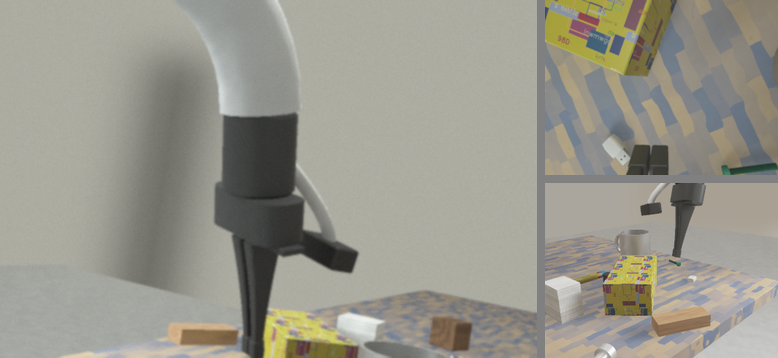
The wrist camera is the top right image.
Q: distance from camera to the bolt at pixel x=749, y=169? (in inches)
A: 5 in from the camera.
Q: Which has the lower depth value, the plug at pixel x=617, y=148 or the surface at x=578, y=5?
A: It looks like the surface at x=578, y=5 is nearer.
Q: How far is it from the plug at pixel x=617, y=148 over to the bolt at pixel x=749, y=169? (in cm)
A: approx 12 cm
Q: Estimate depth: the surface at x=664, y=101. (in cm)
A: Roughly 14 cm.
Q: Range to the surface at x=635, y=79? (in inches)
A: The surface at x=635, y=79 sits about 6 in away.
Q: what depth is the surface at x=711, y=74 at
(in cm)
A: Maybe 14 cm.
